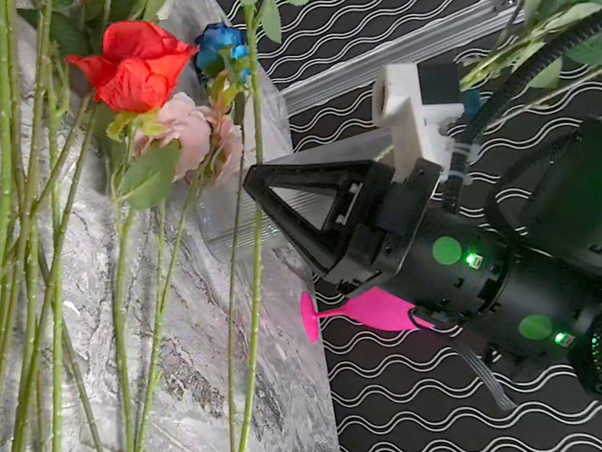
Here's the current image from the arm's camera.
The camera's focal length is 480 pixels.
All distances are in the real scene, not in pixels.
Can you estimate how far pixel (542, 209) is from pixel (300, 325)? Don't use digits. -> Eighteen inches
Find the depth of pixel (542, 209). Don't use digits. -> Twelve inches
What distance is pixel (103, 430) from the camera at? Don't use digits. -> Eleven inches
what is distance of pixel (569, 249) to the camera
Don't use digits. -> Twelve inches
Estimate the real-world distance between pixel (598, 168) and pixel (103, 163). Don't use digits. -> Twelve inches
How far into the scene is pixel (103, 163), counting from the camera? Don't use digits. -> Fourteen inches
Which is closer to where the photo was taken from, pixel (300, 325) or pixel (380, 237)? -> Pixel (380, 237)
